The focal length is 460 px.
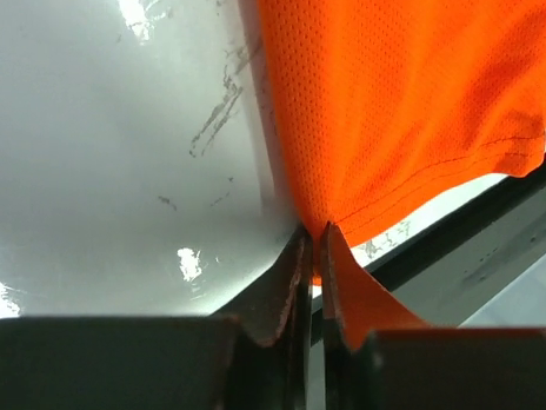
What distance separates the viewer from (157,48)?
3.37 inches

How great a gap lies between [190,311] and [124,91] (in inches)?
2.95

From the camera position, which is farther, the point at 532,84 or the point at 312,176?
the point at 532,84

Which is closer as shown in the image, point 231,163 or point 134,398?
point 134,398

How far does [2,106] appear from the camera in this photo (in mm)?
78

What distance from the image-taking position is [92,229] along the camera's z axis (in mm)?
103

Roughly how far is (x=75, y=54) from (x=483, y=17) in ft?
0.37

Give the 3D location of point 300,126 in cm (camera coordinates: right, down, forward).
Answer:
(0.7, -1.9, 11.1)

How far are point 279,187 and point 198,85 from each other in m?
0.04

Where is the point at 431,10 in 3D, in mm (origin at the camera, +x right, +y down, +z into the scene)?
(41, -51, 114)

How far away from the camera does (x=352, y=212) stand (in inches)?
5.88

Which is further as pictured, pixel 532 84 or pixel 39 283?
pixel 532 84

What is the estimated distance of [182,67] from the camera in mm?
91

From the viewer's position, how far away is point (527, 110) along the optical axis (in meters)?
0.17

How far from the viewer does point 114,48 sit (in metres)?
0.08

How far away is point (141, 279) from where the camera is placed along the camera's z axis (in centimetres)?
12.1

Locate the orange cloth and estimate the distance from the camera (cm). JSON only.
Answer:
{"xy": [407, 37], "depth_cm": 11.4}

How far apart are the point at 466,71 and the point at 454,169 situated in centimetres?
4.0
